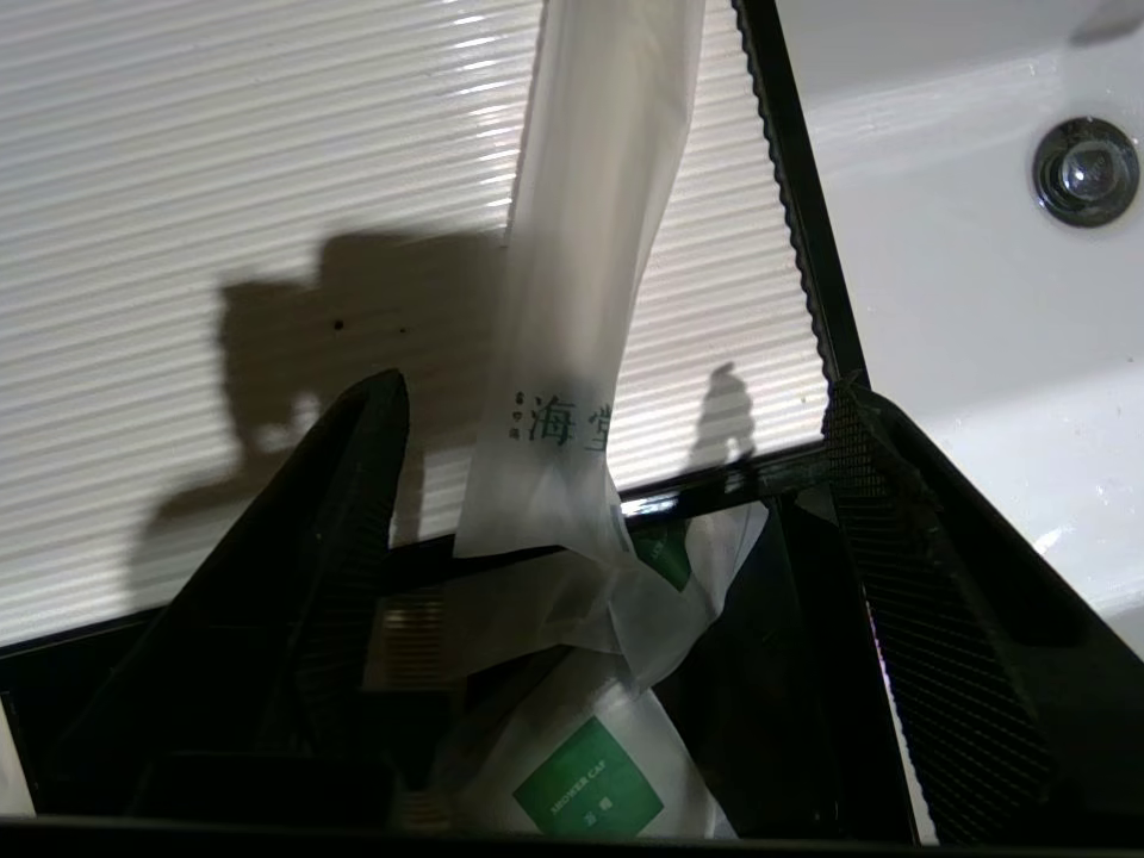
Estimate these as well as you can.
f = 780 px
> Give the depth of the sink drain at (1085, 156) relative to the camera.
Around 39.8 centimeters.
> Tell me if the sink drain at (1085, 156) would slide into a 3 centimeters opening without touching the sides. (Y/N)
N
